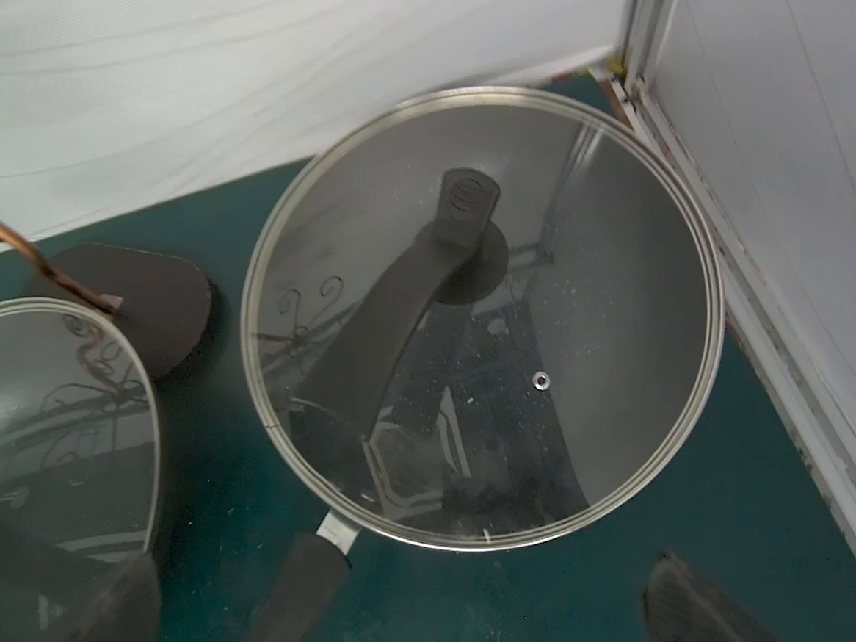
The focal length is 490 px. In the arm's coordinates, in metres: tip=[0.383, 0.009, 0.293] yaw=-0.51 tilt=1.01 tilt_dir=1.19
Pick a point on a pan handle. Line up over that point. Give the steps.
Pan handle: at (313, 574)
Where the gripper would land: (471, 607)
Error right in the image ~ -0.082 m
Error up in the image ~ 0.013 m
Image right, in the arm's axes = (cos(yaw), sin(yaw)) = (cos(-0.51), sin(-0.51)) = (0.873, -0.488)
Image up, in the arm's axes = (-sin(yaw), cos(yaw)) = (0.488, 0.873)
Move = error right * image right + error up * image up = -0.082 * (0.873, -0.488) + 0.013 * (0.488, 0.873) = (-0.065, 0.051) m
Goal = tip + move = (0.383, 0.009) + (-0.065, 0.051) = (0.318, 0.060) m
Length of the move = sqrt((-0.065)**2 + 0.051**2) = 0.083 m
Lined up to begin with (within 0.02 m)? 0.083 >= 0.02, so no
